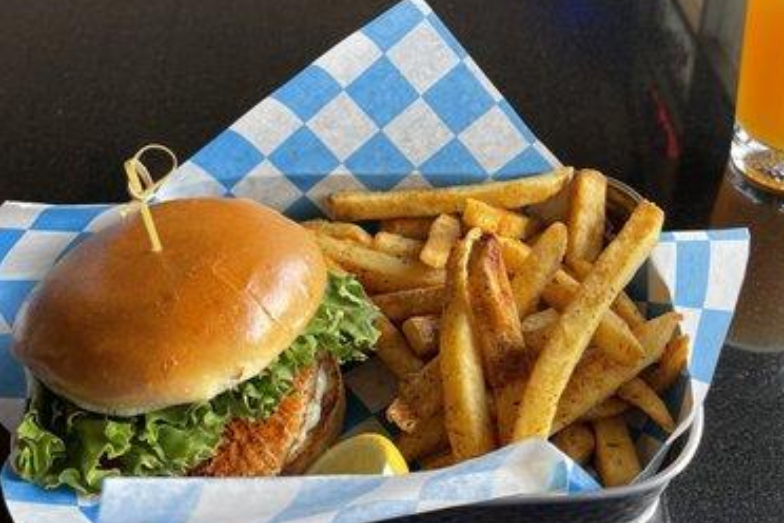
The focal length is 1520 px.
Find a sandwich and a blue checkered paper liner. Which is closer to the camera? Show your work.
Sandwich: pixel (186, 351), depth: about 51.6 cm
Blue checkered paper liner: pixel (294, 167), depth: about 62.1 cm
Comparison: 51.6 < 62.1
Closer to the camera: sandwich
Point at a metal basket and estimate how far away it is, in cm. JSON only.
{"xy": [542, 507], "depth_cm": 47.8}
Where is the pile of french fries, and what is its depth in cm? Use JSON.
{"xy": [508, 317], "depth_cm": 54.1}
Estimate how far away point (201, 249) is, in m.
0.538
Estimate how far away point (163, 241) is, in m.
0.538
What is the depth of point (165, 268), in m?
0.529
